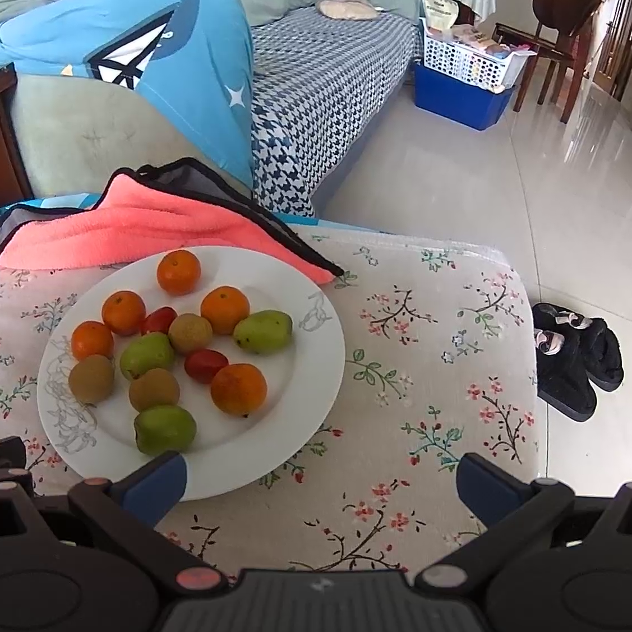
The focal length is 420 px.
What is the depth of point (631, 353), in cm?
76.1
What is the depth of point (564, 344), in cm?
63.3
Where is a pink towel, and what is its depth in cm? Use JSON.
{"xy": [137, 222], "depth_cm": 32.4}
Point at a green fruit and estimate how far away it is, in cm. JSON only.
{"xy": [162, 427], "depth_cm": 20.6}
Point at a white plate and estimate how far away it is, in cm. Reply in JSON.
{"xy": [231, 452], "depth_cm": 22.1}
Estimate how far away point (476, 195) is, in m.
1.08
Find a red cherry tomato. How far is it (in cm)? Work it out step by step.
Pixel: (203, 363)
Edges: (191, 377), (216, 351)
Size in pixels = sqrt((216 - 191)**2 + (377 - 351)**2) = 36 px
True size ~ 2.3 cm
Depth = focal length * true size / size in pixels = 420 * 2.3 / 36 = 26.8 cm
